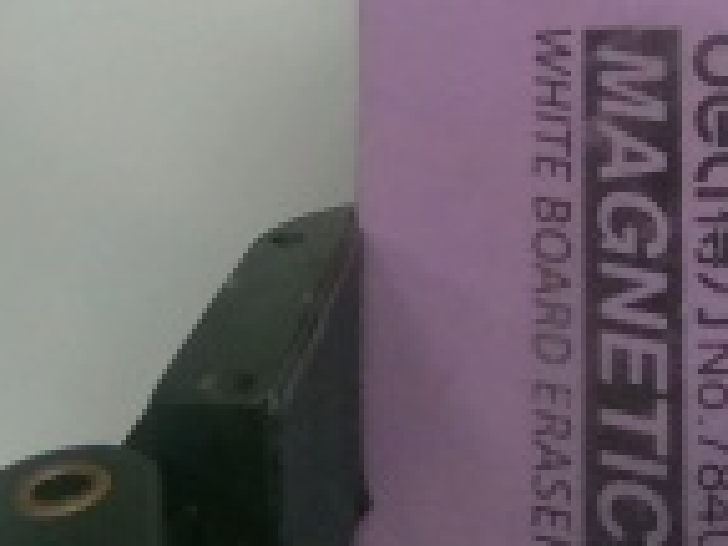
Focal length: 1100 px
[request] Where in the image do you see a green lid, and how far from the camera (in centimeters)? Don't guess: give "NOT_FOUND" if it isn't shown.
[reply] NOT_FOUND
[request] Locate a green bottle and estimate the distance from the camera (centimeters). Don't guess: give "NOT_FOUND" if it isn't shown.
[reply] NOT_FOUND
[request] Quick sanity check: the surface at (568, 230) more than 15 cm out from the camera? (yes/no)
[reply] No
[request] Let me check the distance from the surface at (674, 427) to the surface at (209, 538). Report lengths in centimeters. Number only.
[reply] 3.9
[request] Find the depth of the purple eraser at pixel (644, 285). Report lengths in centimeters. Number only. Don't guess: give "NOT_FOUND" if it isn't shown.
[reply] 8.7
